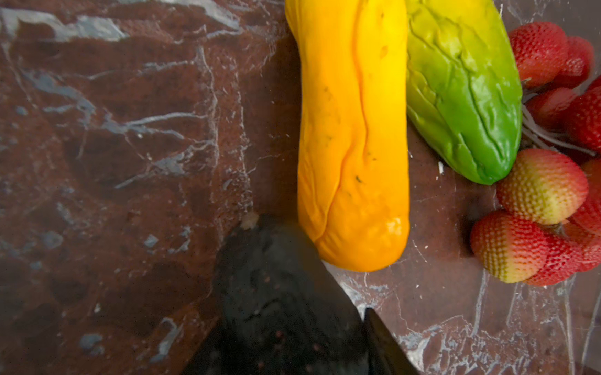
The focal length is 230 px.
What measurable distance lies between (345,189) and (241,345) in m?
0.05

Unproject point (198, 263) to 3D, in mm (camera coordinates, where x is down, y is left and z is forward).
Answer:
(30, 44, 99)

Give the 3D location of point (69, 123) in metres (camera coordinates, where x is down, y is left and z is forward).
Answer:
(-0.022, 0.083, 0.084)

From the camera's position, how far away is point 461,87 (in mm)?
106

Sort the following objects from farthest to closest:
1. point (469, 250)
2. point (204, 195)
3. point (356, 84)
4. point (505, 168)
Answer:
point (469, 250) > point (505, 168) > point (204, 195) > point (356, 84)

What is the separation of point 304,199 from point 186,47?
0.08m

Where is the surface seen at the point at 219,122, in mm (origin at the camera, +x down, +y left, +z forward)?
(-27, 36, 103)

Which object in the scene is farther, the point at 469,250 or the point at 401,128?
the point at 469,250

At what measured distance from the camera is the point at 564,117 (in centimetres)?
14.3

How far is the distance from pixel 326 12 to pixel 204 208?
8.5cm

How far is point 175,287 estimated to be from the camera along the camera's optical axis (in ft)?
0.32

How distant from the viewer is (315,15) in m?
0.08

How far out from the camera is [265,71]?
0.11 metres

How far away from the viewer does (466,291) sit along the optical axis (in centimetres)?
16.1

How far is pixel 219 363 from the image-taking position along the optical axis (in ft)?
0.21

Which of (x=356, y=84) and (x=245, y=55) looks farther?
(x=245, y=55)

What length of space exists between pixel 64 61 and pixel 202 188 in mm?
62

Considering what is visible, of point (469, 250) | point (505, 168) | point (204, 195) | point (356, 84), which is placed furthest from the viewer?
point (469, 250)

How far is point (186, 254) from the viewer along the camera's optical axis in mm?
98

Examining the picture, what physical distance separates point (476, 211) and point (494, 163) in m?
0.06

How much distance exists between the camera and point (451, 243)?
0.16 m

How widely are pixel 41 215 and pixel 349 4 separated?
12.6cm
